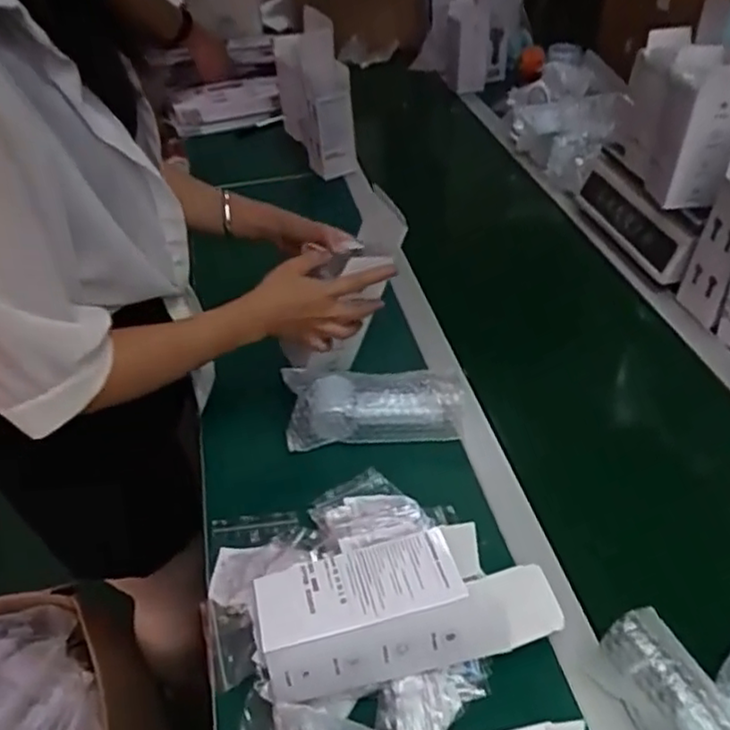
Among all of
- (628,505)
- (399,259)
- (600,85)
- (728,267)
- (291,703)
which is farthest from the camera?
(600,85)

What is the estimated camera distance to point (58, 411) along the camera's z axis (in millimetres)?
530

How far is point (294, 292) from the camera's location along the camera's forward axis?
2.354ft

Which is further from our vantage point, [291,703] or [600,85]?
[600,85]

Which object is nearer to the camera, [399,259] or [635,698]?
[635,698]

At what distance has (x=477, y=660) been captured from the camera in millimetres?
566

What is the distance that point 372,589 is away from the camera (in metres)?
0.54

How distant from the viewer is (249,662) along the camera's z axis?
58.5 cm

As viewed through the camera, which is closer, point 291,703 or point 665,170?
point 291,703

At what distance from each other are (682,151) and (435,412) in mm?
471

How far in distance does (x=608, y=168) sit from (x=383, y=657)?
0.83 m

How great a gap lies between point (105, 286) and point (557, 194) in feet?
2.69

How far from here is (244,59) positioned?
167.1cm

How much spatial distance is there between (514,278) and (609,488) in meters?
0.41

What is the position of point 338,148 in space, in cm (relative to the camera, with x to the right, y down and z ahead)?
(-4.8, -39.0, 121.4)

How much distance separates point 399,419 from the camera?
2.506ft

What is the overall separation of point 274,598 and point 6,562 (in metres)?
1.73

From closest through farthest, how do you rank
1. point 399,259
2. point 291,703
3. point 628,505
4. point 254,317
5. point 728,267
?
point 291,703
point 254,317
point 399,259
point 728,267
point 628,505

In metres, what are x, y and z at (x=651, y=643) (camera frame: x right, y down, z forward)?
(0.218, 0.212, 0.511)

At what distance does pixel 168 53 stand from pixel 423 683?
143.7cm

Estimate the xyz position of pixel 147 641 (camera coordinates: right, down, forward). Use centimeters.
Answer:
(-31.4, 39.9, 97.0)

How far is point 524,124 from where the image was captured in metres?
1.27

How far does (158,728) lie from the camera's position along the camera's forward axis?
3.338 feet
